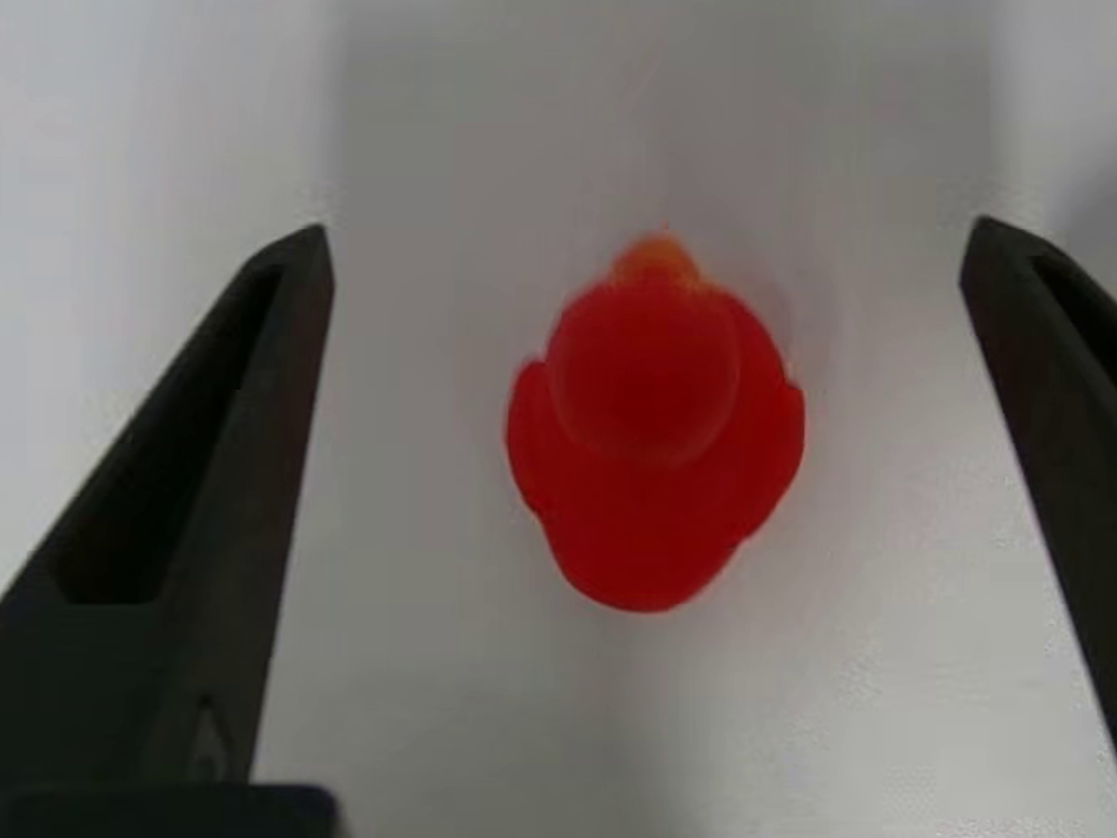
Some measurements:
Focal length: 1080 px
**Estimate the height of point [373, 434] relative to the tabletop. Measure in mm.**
0

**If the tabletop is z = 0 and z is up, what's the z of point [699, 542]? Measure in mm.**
16

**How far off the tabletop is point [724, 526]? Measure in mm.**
16

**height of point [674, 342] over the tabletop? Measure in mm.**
32

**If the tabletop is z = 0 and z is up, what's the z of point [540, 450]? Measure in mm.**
18

